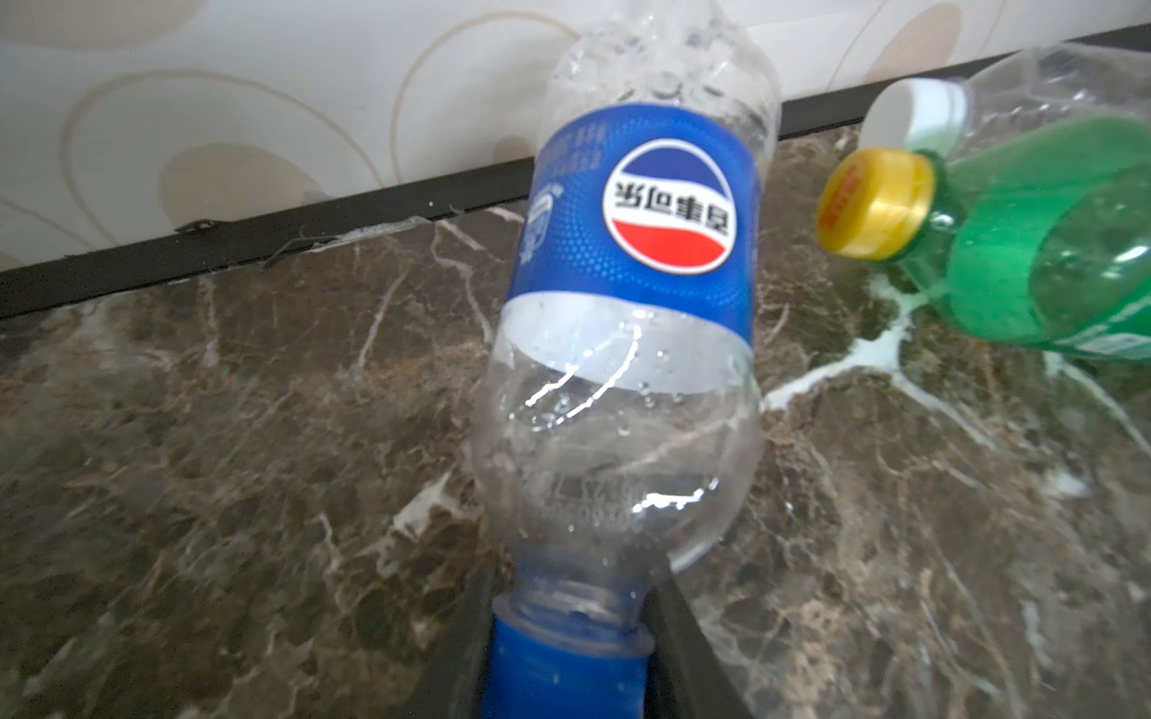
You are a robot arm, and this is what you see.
Operator: If one arm comes in from the left edge of the photo and another from the right, which arm is farther from the green bottle at column 1017, row 230, right or left?
Robot: left
Operator: Of the right or left border of the picture, which does the green bottle at column 1017, row 230 sit nearer to?
Robot: right
